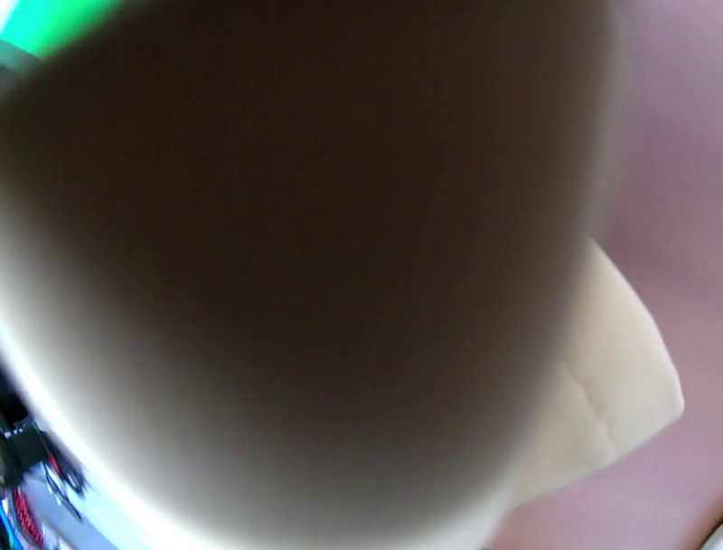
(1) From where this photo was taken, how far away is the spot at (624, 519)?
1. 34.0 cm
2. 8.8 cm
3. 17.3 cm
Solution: 3
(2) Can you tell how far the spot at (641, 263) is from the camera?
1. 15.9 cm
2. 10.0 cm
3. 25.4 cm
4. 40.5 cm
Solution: 1
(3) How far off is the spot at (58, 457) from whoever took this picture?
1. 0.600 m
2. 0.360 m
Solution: 2
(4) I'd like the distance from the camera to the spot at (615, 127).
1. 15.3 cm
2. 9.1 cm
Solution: 1
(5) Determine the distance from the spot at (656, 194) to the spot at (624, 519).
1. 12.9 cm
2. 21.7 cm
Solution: 2
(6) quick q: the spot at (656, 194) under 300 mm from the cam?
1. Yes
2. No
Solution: 1
